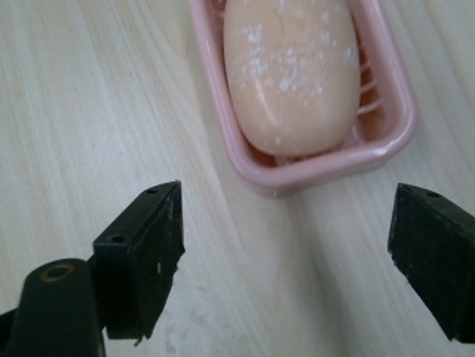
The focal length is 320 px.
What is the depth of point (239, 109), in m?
0.140
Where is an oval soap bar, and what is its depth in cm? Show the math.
Pixel: (291, 45)
Opposite edges: (227, 78), (359, 78)
Size in pixels = 359 - 227 = 132 px
Actual size ~ 5.6 cm
Depth = focal length * actual size / size in pixels = 320 * 5.6 / 132 = 13.6 cm
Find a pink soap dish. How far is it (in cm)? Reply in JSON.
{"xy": [279, 174], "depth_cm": 13.8}
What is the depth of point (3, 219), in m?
0.180
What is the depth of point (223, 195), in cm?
17.2
